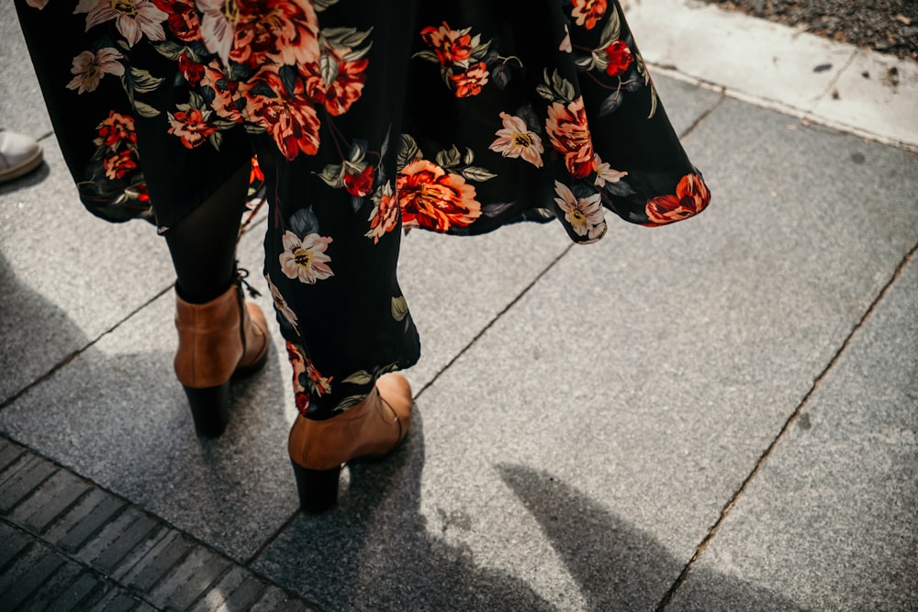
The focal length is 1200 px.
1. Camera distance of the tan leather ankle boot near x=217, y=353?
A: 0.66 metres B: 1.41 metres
B
